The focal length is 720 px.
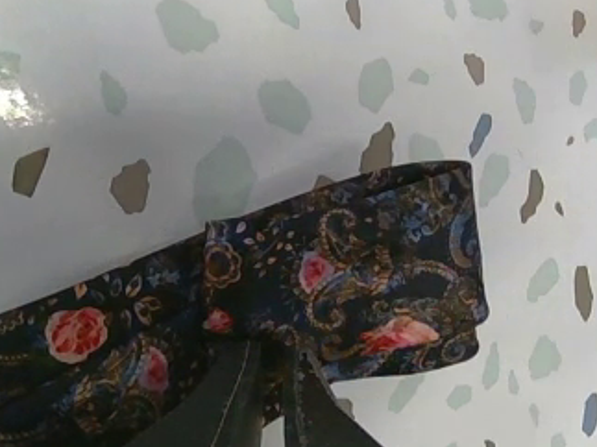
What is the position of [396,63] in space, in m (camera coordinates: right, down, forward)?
(0.027, -0.043, 0.197)

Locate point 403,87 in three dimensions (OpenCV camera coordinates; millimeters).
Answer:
(29, -37, 198)

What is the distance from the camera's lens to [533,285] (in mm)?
237

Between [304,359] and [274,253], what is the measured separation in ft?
0.07

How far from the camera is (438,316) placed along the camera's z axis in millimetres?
160

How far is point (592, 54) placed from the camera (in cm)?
26.5

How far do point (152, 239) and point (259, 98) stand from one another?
0.04 meters

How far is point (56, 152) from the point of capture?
135 millimetres

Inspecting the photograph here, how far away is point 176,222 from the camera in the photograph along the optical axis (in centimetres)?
15.2

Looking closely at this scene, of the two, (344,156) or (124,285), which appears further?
(344,156)

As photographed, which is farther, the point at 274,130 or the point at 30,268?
the point at 274,130

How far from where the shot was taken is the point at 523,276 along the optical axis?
0.23m

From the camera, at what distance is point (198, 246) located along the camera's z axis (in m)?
0.15

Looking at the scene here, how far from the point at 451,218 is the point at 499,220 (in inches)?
2.90

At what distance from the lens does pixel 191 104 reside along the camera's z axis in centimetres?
15.4

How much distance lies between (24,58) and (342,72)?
0.08 m

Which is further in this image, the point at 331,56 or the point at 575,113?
the point at 575,113

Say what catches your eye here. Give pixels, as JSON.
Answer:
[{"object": "dark floral tie", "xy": [355, 265]}]
